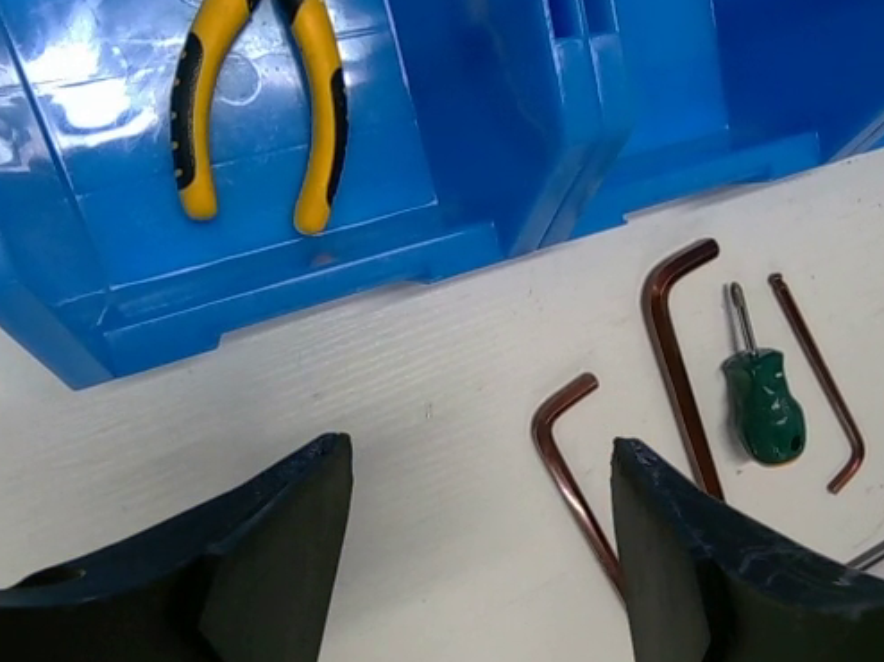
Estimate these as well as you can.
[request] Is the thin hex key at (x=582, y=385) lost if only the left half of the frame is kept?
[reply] Yes
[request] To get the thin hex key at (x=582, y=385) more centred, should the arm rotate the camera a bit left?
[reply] No
